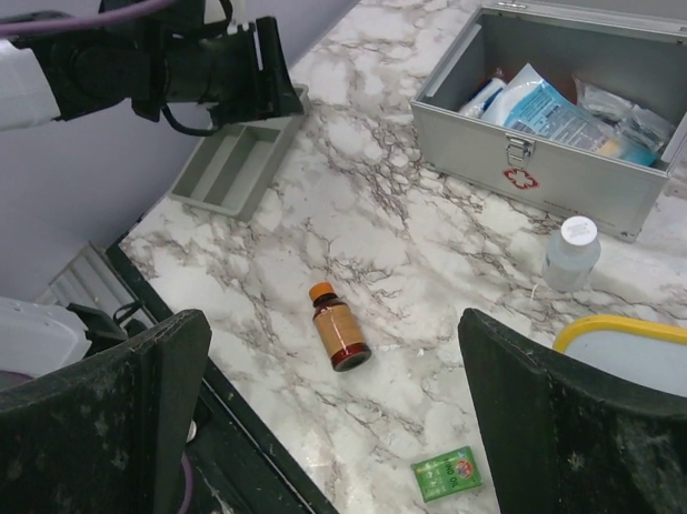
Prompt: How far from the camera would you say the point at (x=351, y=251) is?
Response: about 55.2 centimetres

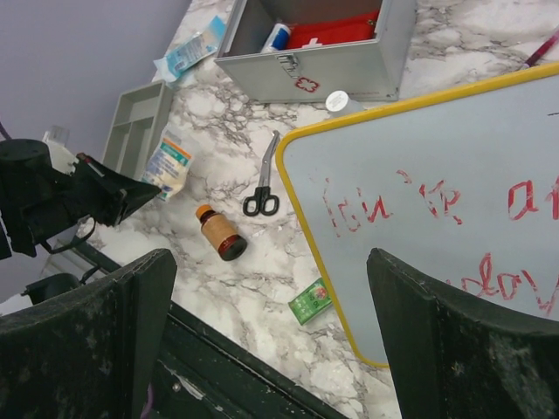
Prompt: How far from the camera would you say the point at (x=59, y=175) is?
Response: about 43.2 centimetres

